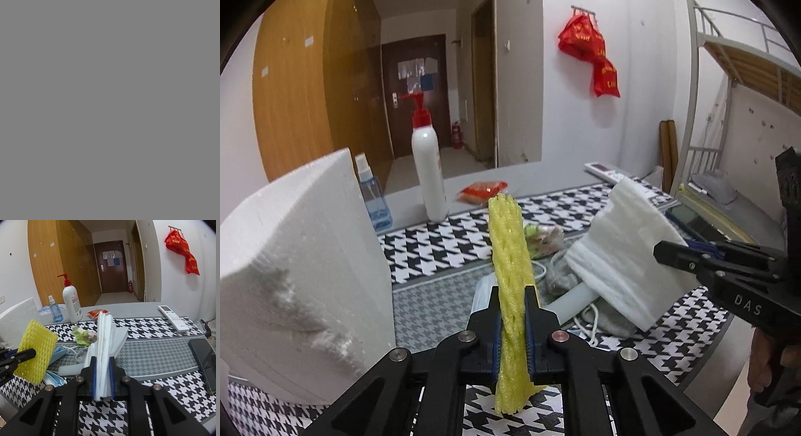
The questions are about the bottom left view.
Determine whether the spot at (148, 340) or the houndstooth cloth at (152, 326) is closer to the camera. the spot at (148, 340)
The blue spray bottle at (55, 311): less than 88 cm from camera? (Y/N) Y
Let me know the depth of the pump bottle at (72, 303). 35.2 cm
